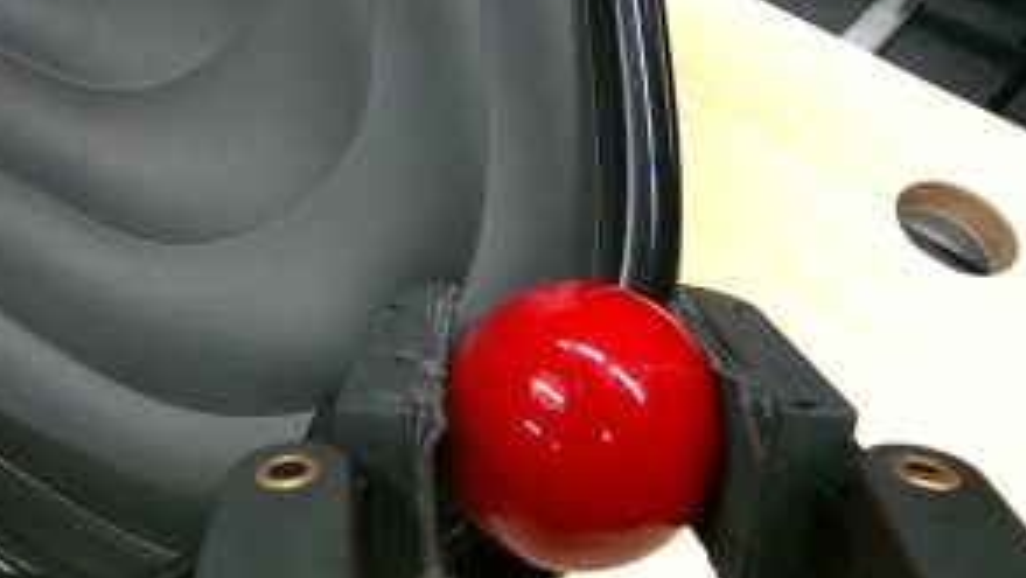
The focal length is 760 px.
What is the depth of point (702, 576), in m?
0.216
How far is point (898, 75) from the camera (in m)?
0.361
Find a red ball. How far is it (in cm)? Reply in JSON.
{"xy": [583, 415], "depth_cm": 8.2}
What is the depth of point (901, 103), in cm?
34.9
